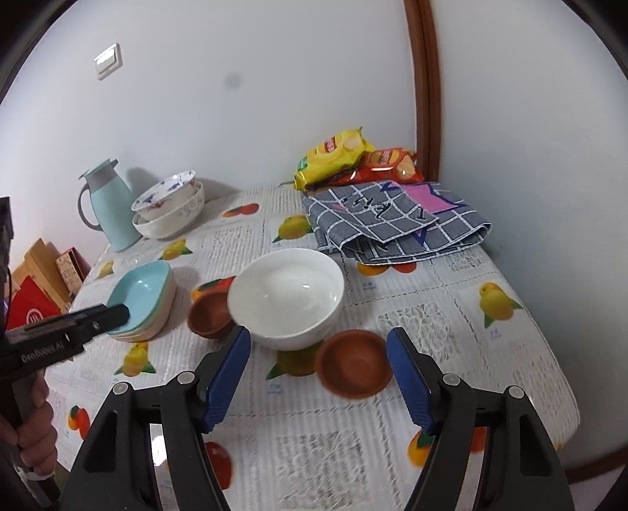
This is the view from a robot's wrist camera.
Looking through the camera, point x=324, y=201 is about 15 inches away.
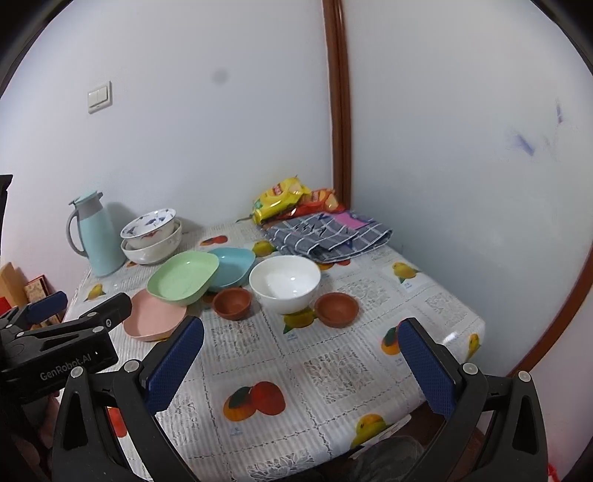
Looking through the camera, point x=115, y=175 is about 20 inches away.
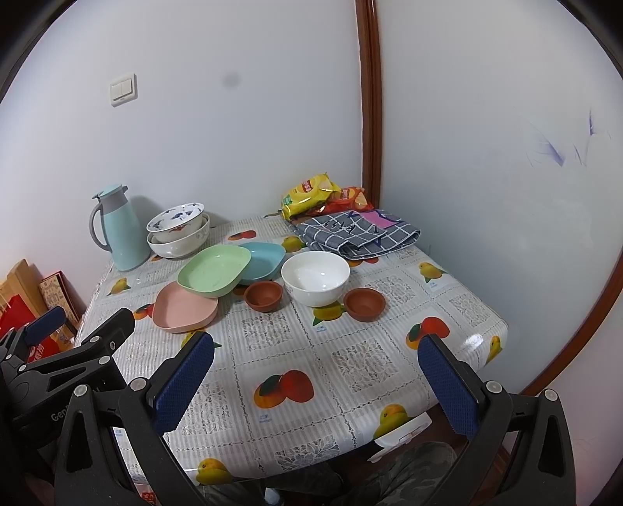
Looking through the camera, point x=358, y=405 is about 11 inches away.
